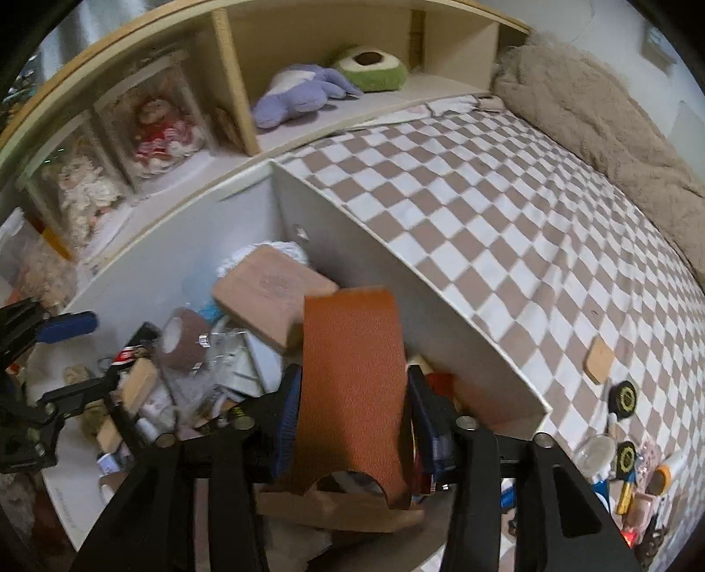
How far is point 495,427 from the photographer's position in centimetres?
14.9

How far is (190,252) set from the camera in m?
0.197

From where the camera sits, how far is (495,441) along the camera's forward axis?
65mm

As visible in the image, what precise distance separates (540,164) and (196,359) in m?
0.620

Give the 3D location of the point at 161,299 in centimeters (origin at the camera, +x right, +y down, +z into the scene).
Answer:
(-17.7, -0.3, 20.4)

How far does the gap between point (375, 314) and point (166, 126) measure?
0.468 m

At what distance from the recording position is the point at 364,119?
416 millimetres

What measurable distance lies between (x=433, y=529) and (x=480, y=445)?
0.082 m

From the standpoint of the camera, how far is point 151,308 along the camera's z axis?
0.653 feet

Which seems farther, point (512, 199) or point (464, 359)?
point (512, 199)

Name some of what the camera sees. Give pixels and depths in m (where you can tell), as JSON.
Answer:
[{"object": "wooden coaster", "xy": [599, 358]}, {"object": "box", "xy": [352, 246], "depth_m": 0.180}]

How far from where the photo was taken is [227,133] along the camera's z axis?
1.134ft

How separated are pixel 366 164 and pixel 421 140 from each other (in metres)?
0.132

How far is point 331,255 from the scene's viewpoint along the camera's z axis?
0.212 meters

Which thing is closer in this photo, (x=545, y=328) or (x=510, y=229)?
(x=545, y=328)

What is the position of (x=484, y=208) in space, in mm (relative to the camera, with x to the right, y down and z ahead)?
(179, -131, 330)

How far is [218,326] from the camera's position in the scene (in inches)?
7.52

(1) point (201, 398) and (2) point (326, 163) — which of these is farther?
(2) point (326, 163)
